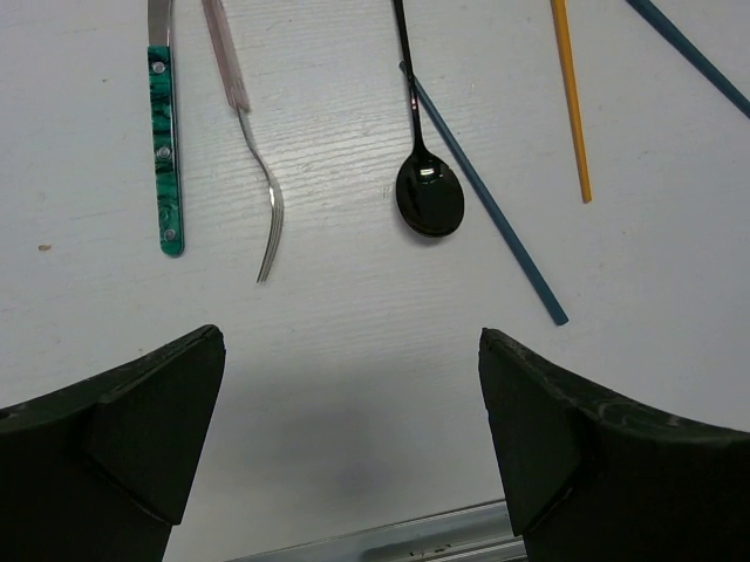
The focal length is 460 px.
Query: Tell me the sideways offset of the thin blue-grey chopstick at [537, 281] relative to the end effector. Report lengths in meters. Return JSON. Use signs: + is right.
Result: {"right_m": 0.110}
Query: So is the thin orange chopstick at [564, 59] closer to the fingertips, or the small black spoon? Return JSON.
Result: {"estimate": "small black spoon"}
Query: How far ahead of the fingertips is the thin blue-grey chopstick at [537, 281], measured along the gripper's pointing direction (meters)? Return JSON.
Result: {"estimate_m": 0.101}
